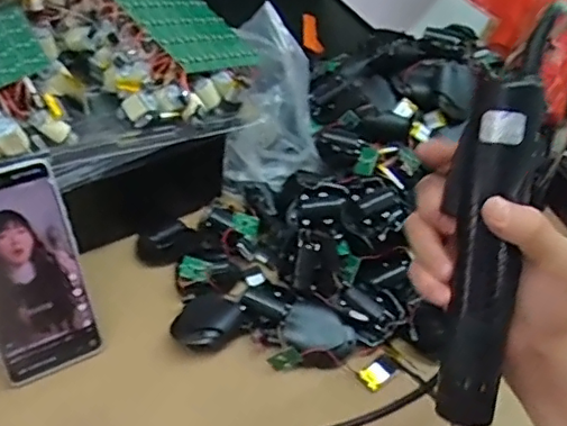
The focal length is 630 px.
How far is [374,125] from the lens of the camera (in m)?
0.679

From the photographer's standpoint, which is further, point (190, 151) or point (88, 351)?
point (190, 151)

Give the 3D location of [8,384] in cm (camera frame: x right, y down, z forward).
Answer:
(-21.4, 13.4, 48.9)

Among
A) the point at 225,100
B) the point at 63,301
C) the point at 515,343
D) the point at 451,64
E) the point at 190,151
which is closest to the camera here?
the point at 515,343

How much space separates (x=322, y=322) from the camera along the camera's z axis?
52.9 centimetres

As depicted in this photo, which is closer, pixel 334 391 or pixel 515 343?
pixel 515 343

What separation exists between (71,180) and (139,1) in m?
0.176

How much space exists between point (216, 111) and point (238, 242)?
126 millimetres

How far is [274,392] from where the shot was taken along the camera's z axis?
0.512 meters

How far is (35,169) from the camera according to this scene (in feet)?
1.534

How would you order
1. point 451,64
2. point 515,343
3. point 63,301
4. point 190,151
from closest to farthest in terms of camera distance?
1. point 515,343
2. point 63,301
3. point 190,151
4. point 451,64

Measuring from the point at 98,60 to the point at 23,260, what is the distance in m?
0.193

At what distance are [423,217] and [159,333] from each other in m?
0.251

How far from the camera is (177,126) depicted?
54.2 cm

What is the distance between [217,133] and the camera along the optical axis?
1.885 feet

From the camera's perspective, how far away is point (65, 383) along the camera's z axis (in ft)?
1.658

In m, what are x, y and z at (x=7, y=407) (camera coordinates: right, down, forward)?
(-0.213, 0.150, 0.485)

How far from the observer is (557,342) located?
0.359 meters

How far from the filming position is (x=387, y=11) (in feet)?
3.373

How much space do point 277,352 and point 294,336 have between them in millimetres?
20

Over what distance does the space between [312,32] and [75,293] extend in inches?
24.84

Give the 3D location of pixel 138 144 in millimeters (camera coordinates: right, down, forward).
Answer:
(-122, -58, 531)

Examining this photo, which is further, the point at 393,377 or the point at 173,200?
the point at 173,200
